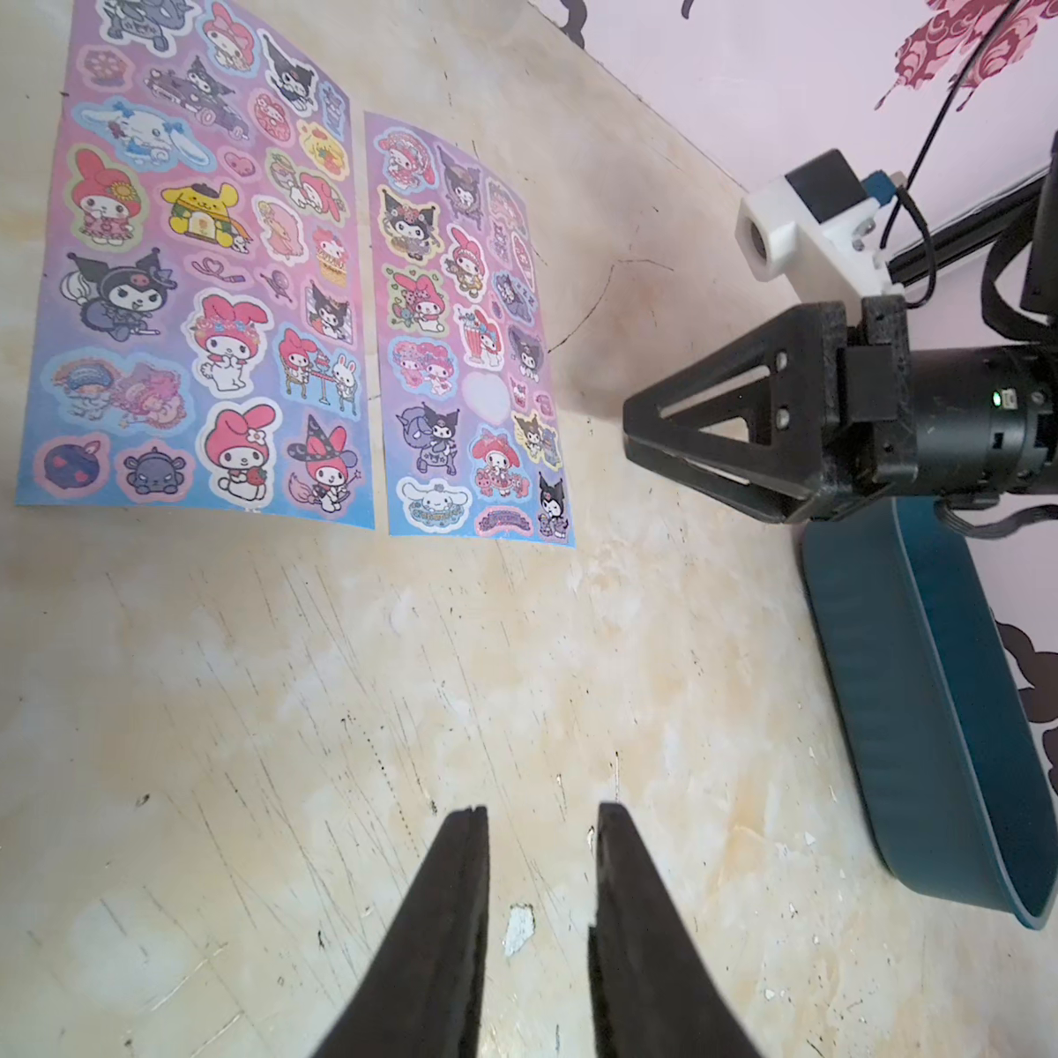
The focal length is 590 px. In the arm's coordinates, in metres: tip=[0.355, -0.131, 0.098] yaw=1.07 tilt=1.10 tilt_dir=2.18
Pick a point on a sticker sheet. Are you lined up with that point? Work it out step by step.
Sticker sheet: pixel (197, 372)
Spot straight below the gripper: (316, 833)
Offset right in the picture ≈ -0.054 m
Offset up in the picture ≈ 0.105 m
Picture right, in the arm's axes = (cos(yaw), sin(yaw)) = (cos(1.07), sin(1.07)) = (0.480, 0.877)
Picture up, in the arm's axes = (-sin(yaw), cos(yaw)) = (-0.877, 0.480)
Move = offset right · picture right + offset up · picture up = -0.054 · (0.480, 0.877) + 0.105 · (-0.877, 0.480) = (-0.118, 0.003) m
Target = tip + move = (0.355, -0.131) + (-0.118, 0.003) = (0.237, -0.128) m
Distance to move = √((-0.118)² + 0.003²) = 0.118 m
Lined up (within 0.02 m)? 0.118 ≥ 0.02, so no
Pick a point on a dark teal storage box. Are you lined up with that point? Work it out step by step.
Dark teal storage box: pixel (926, 692)
Spot straight below the gripper: (316, 833)
Offset right in the picture ≈ 0.313 m
Offset up in the picture ≈ 0.061 m
Picture right, in the arm's axes = (cos(yaw), sin(yaw)) = (cos(1.07), sin(1.07)) = (0.480, 0.877)
Picture up, in the arm's axes = (-sin(yaw), cos(yaw)) = (-0.877, 0.480)
Move = offset right · picture right + offset up · picture up = 0.313 · (0.480, 0.877) + 0.061 · (-0.877, 0.480) = (0.097, 0.304) m
Target = tip + move = (0.355, -0.131) + (0.097, 0.304) = (0.452, 0.173) m
Distance to move = √(0.097² + 0.304²) = 0.319 m
Lined up (within 0.02 m)? 0.319 ≥ 0.02, so no
